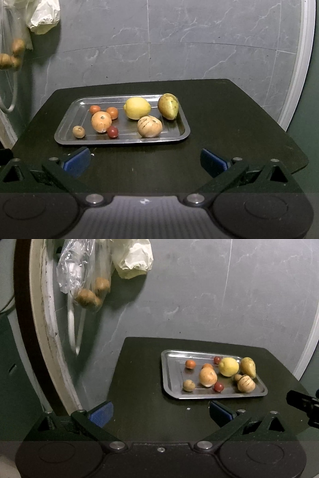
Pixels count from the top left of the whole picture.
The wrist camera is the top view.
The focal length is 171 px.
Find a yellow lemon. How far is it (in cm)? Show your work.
Pixel: (137, 108)
Endpoints: (125, 113), (147, 101)
Span in the image = √((147 − 125)² + (113 − 101)²) = 25 px
Actual span ≈ 5.7 cm
Depth = focal length × actual span ÷ span in the image = 171 × 5.7 ÷ 25 = 39.0 cm
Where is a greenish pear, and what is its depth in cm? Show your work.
Pixel: (168, 107)
Endpoints: (157, 107), (179, 107)
Span in the image = 179 − 157 = 22 px
Actual span ≈ 4.9 cm
Depth = focal length × actual span ÷ span in the image = 171 × 4.9 ÷ 22 = 38.1 cm
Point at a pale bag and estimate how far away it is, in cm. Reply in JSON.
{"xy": [37, 4], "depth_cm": 39.1}
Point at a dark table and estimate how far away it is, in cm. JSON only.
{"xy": [225, 127], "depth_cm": 35.7}
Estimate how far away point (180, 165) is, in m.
0.28
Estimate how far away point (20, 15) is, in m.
0.37
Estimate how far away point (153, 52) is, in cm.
55.4
